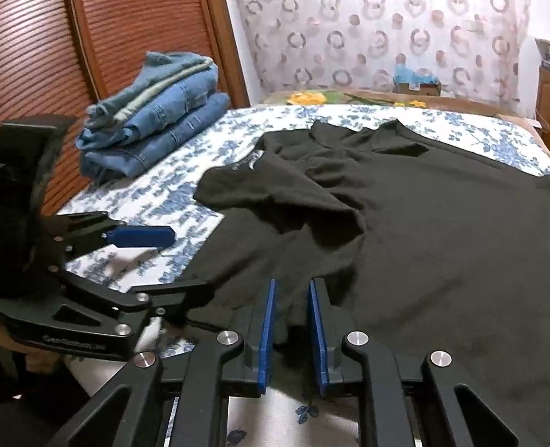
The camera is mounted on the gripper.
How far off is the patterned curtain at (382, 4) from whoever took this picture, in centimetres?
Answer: It's roughly 132.2 centimetres from the lens.
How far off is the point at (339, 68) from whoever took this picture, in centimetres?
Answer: It's roughly 177.3 centimetres from the lens.
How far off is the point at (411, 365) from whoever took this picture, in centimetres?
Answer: It's roughly 6.4 centimetres from the lens.
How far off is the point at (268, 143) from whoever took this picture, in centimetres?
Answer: It's roughly 26.0 centimetres from the lens.
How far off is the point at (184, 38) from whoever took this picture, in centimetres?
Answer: It's roughly 95.5 centimetres from the lens.
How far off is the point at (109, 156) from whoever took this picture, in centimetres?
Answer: It's roughly 32.8 centimetres from the lens.
